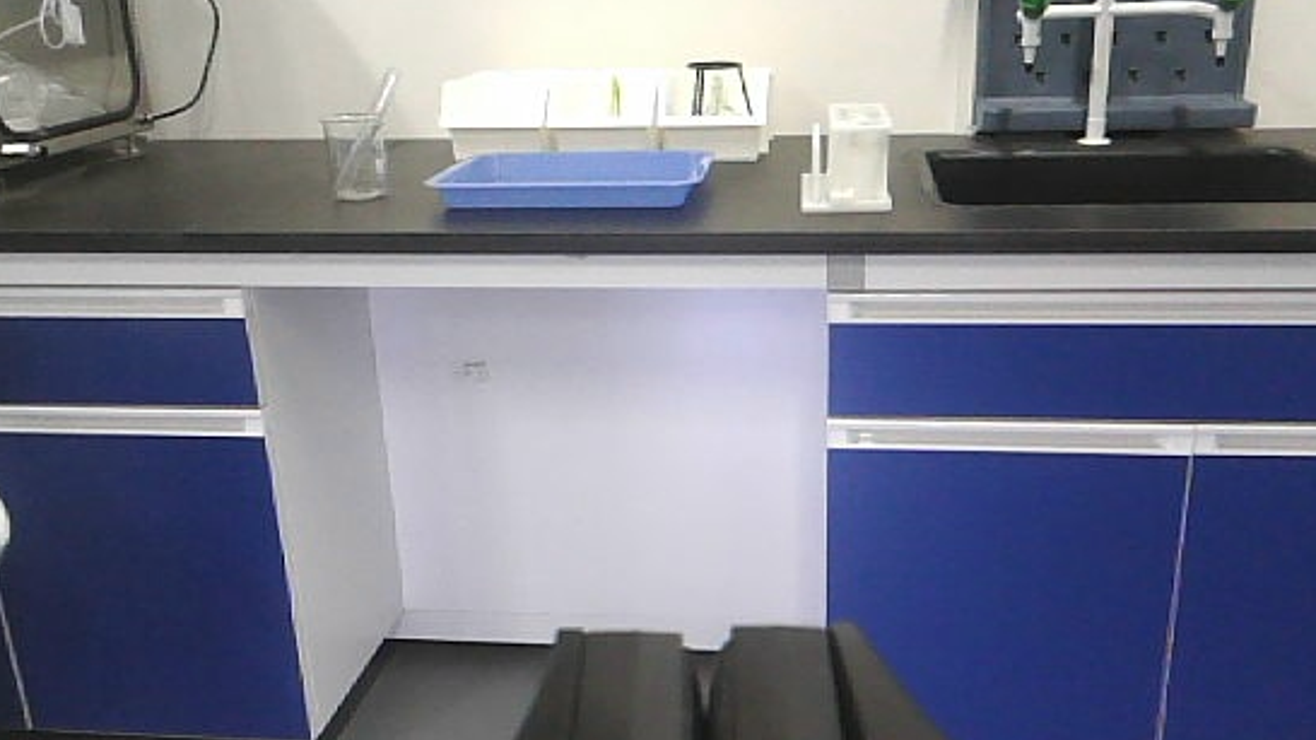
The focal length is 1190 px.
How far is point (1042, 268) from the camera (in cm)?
124.8
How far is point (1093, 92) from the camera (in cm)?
172.3
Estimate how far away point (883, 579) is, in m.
1.40
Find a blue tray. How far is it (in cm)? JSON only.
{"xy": [459, 181], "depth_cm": 148.6}
